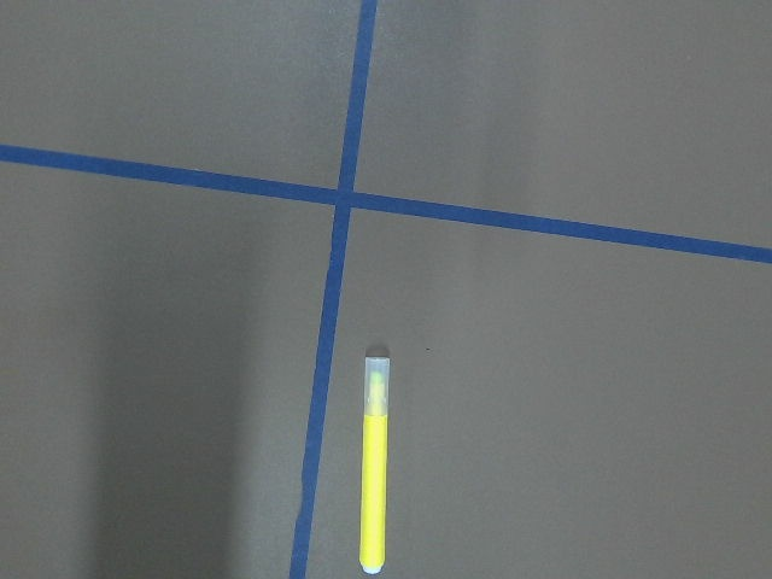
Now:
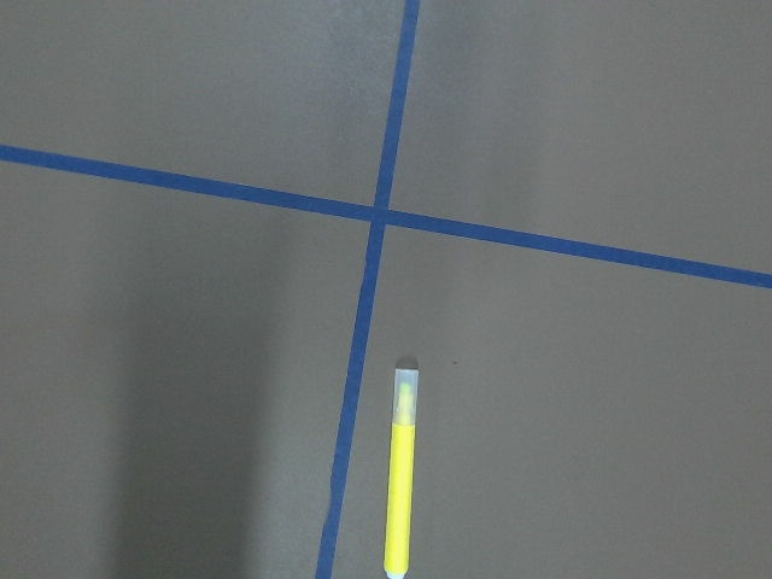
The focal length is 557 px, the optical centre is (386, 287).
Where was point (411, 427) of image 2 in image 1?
[383, 418]
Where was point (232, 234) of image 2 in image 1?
[189, 223]
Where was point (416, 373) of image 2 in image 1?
[387, 361]
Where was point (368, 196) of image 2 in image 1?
[331, 178]
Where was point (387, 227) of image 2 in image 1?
[353, 210]
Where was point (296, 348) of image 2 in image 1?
[261, 339]
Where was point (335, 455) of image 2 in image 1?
[306, 448]
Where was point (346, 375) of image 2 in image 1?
[315, 366]
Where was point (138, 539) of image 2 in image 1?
[104, 541]
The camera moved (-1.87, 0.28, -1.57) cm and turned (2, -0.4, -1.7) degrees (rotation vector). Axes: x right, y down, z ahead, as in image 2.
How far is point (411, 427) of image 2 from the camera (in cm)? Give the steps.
Match in image 1: (383, 418)
Lens distortion: small
With the camera's turn undone = (383, 418) rotated by (-2, 0.4, 1.7) degrees = (383, 439)
Shift in x = 383 − 411 = -28 px
Pixels from centre = 383 − 386 = -3 px
Depth = (focal length × move right − pixels from centre × move ahead) ÷ shift = (557 × (-1.87) − (-3) × (-1.57)) ÷ (-28) = (-1041.59 − 4.71) ÷ (-28) = -1046.3 ÷ (-28) = 37.4 cm
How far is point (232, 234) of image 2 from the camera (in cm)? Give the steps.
Match in image 1: (189, 223)
Lens distortion: small
With the camera's turn undone = (189, 223) rotated by (-2, 0.4, 1.7) degrees = (196, 237)
Shift in x = 196 − 232 = -36 px
Pixels from centre = 196 − 386 = -190 px
Depth = (focal length × move right − pixels from centre × move ahead) ÷ shift = (557 × (-1.87) − (-190) × (-1.57)) ÷ (-36) = (-1041.59 − 298.3) ÷ (-36) = -1339.89 ÷ (-36) = 37.2 cm
